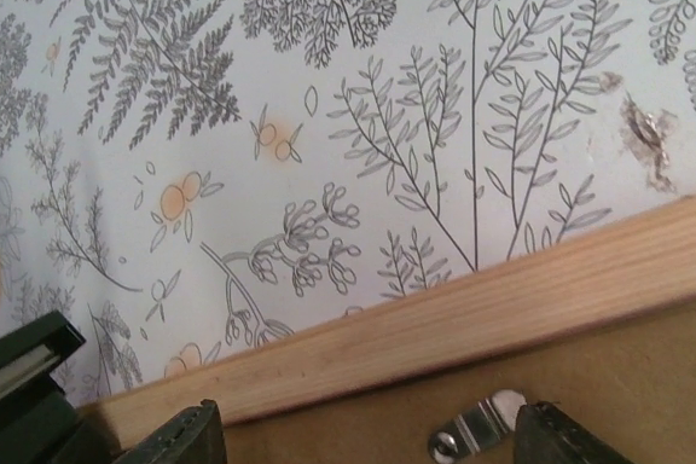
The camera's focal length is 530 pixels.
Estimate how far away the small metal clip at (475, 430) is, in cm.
11.6
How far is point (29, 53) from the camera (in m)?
0.25
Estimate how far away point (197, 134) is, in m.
0.18
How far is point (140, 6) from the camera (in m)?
0.21
